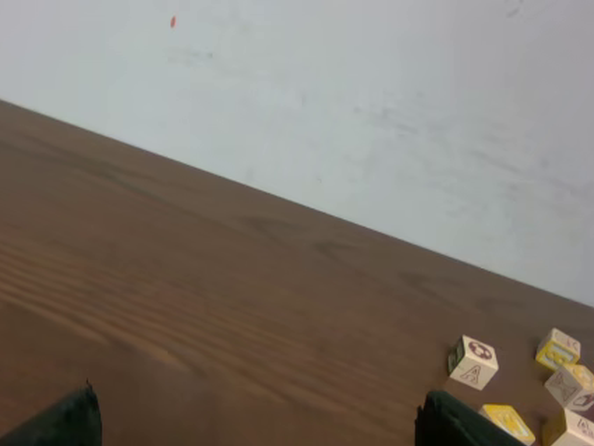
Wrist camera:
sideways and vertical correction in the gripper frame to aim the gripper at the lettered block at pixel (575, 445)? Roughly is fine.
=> Shift 24 cm to the right and 21 cm down.
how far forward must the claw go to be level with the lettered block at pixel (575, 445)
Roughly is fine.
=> Around 17 cm to go.
